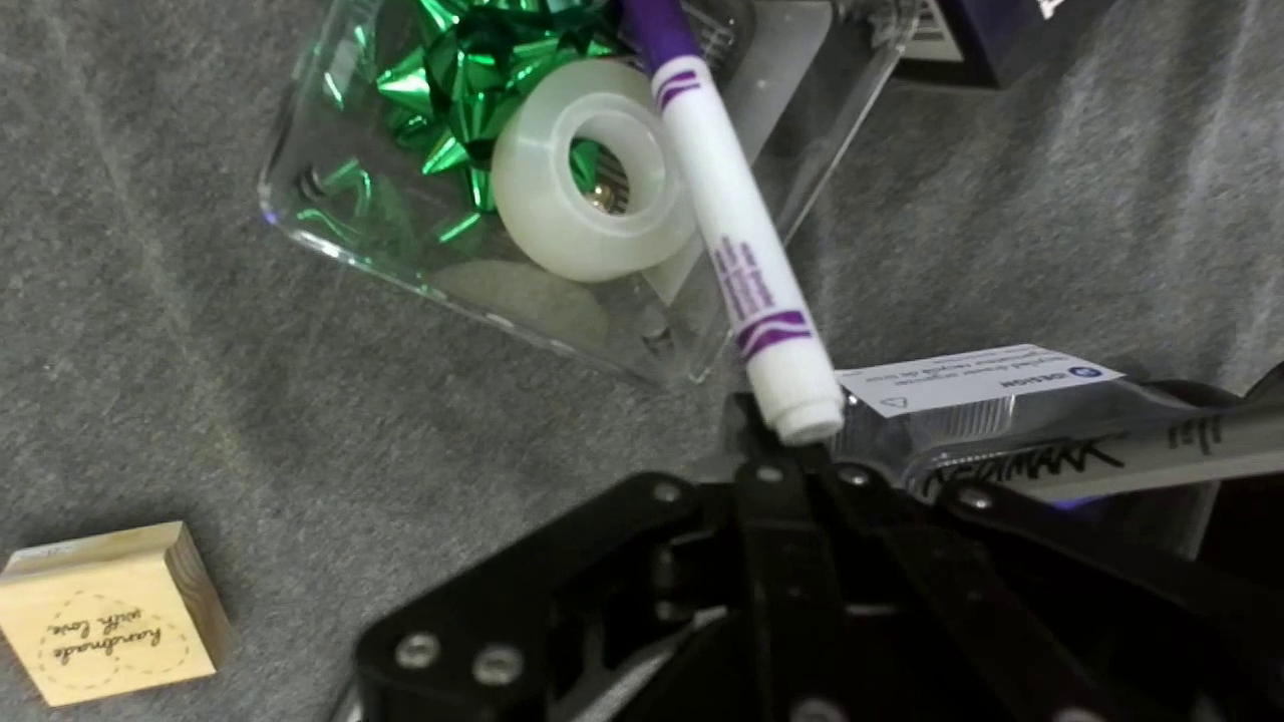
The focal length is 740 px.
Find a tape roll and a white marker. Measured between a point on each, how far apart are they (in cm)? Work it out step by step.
Tape roll: at (532, 181), depth ≈ 18.4 cm
White marker: at (737, 221), depth ≈ 15.3 cm
Difference across the image ≈ 5.0 cm
Depth difference = 18.4 - 15.3 = 3.1 cm
Straight-line distance = sqrt(difference across the image^2 + depth difference^2) = sqrt(5.0^2 + 3.1^2) = 5.9 cm
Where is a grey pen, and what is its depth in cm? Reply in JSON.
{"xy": [1124, 452], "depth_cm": 17.9}
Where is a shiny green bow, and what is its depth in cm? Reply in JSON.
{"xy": [471, 80], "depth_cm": 18.7}
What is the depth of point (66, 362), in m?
0.221
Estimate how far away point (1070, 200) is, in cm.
25.9
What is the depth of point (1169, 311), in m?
0.286
